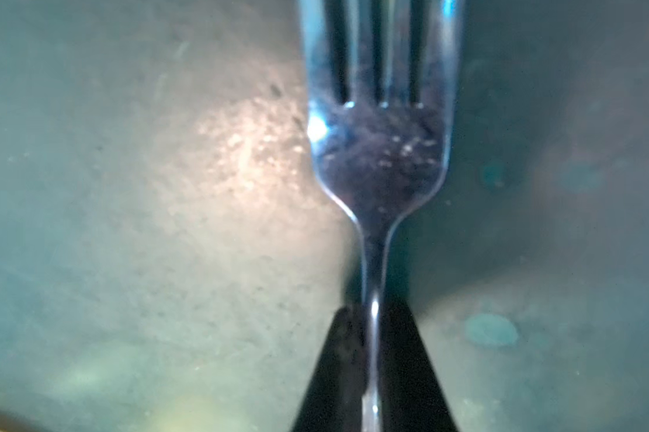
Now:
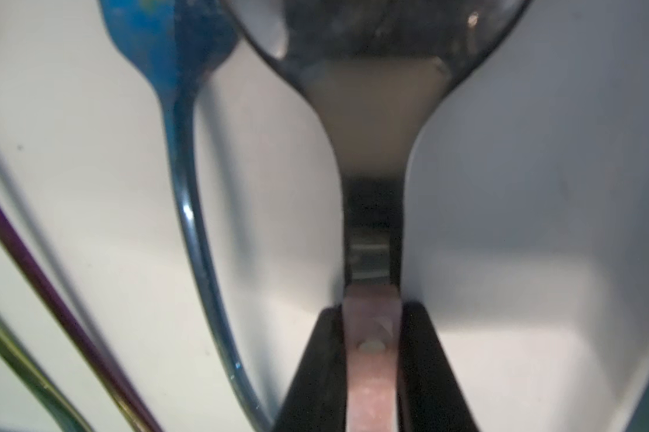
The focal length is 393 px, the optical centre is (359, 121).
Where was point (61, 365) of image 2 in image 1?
out of view
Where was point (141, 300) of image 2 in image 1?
out of view
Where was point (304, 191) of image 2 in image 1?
out of view
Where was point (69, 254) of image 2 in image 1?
out of view
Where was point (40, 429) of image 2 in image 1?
out of view
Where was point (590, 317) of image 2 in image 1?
out of view
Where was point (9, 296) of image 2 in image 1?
out of view
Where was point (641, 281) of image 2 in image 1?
out of view
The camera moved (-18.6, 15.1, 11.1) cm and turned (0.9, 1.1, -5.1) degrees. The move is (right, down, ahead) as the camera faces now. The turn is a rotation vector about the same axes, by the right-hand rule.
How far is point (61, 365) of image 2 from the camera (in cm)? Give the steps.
In image 1: out of view, so can't triangulate
Estimated depth ≈ 13.2 cm
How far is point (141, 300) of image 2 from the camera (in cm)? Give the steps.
In image 1: out of view, so can't triangulate
Estimated depth ≈ 10.7 cm
